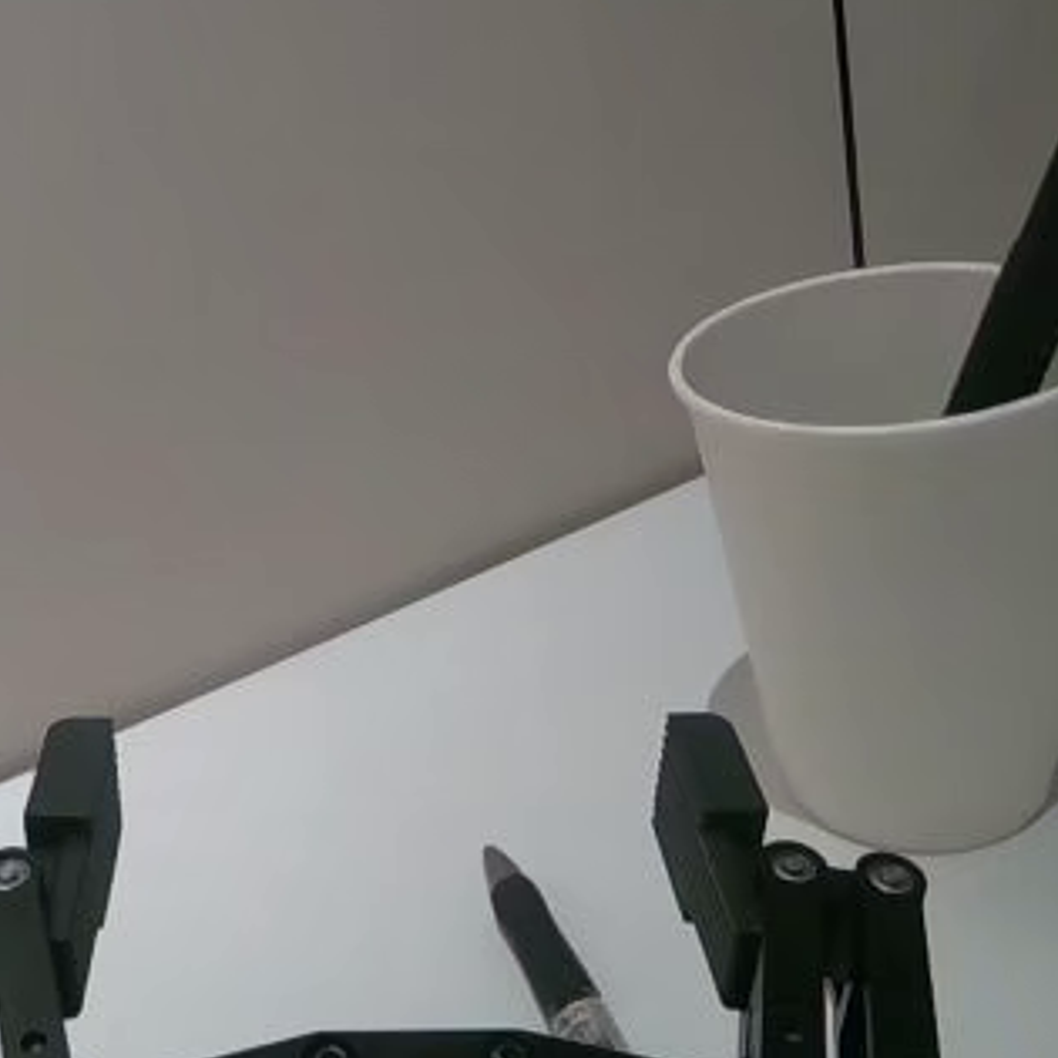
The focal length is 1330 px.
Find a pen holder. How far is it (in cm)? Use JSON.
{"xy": [908, 545], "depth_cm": 25.1}
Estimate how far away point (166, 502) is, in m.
0.405
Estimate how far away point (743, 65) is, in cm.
43.6
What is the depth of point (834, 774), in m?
0.292
